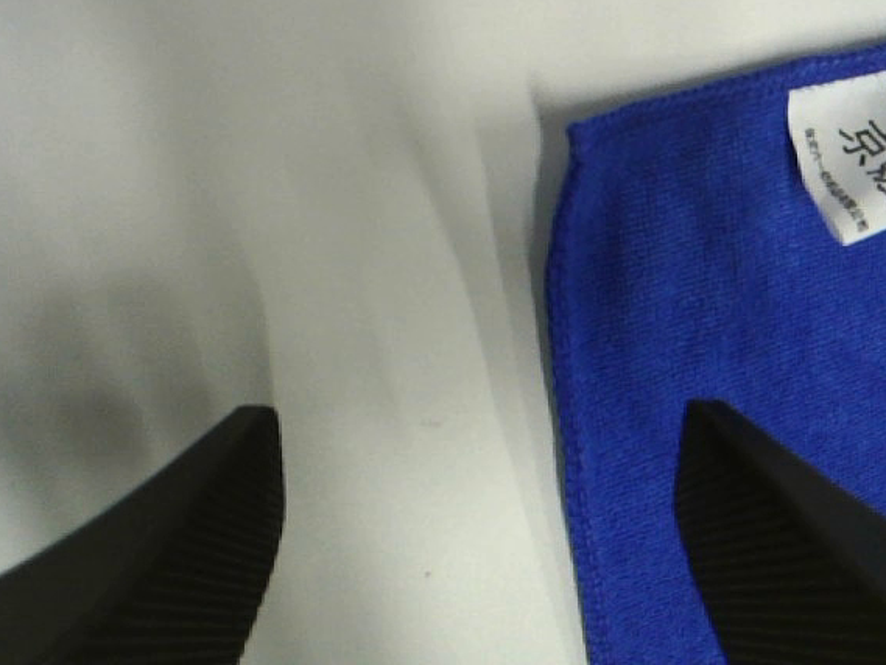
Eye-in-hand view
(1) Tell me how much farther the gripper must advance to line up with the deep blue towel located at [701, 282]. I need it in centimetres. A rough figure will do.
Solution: Roughly 5 cm.
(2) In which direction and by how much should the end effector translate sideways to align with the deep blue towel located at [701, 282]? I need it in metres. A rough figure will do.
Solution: Close to 0.05 m right.
